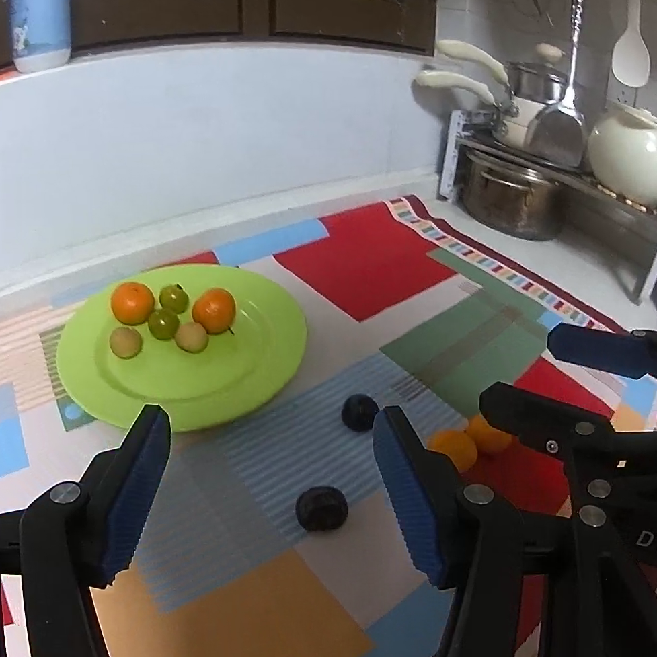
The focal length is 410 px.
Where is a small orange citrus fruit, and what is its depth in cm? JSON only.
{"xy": [132, 302], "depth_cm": 35.7}
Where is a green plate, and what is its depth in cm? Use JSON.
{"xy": [203, 390], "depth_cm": 31.1}
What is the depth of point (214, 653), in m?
0.16
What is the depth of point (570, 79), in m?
0.41
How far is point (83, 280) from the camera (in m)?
0.40
